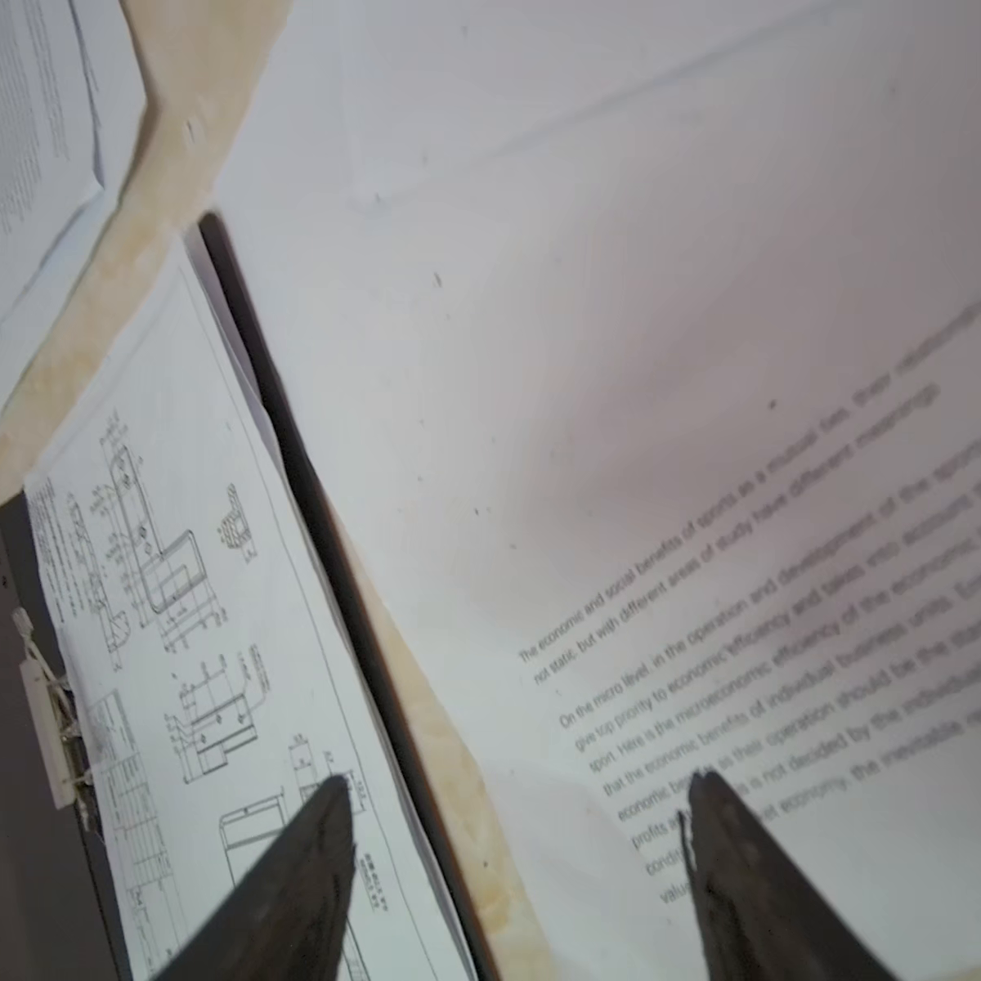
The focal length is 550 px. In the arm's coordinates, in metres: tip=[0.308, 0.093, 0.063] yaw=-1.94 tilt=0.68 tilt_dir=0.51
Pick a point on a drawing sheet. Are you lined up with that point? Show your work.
Drawing sheet: at (208, 662)
Going straight down, the gripper lands at: (618, 695)
Gap right in the picture ≈ -0.176 m
Gap up in the picture ≈ -0.022 m, ignoring height (the point only appears above the landing spot because of the viewpoint)
Picture right, in the arm's axes = (cos(yaw), sin(yaw)) = (cos(-1.94), sin(-1.94)) = (-0.361, -0.933)
Picture up, in the arm's axes = (-sin(yaw), cos(yaw)) = (0.933, -0.361)
Move = gap right × picture right + gap up × picture up = -0.176 × (-0.361, -0.933) + (-0.022) × (0.933, -0.361) = (0.043, 0.172) m
Goal = tip + move = (0.308, 0.093) + (0.043, 0.172) = (0.351, 0.265) m
Length of the move = √(0.043² + 0.172²) = 0.177 m
Lined up (within 0.02 m)? 0.177 ≥ 0.02, so no
